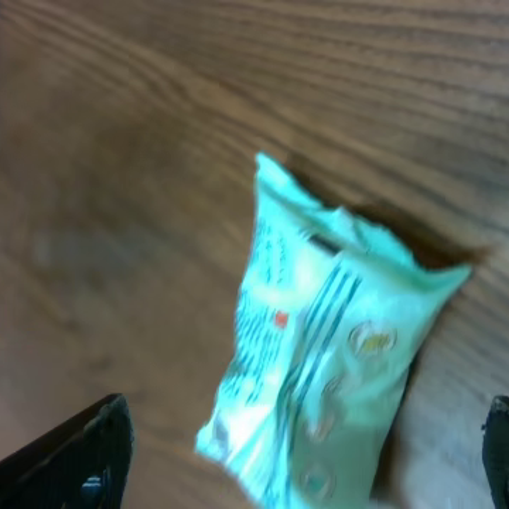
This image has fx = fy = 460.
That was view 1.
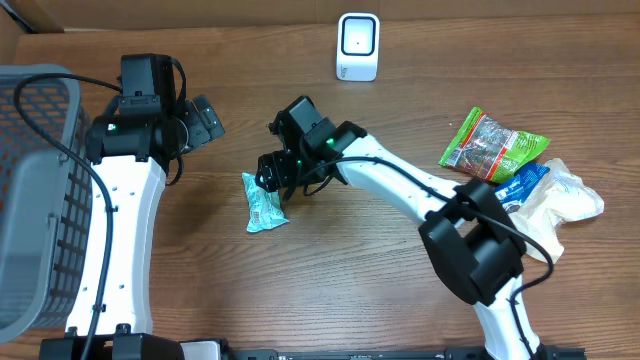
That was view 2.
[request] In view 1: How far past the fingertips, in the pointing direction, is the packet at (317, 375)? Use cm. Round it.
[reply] 4cm
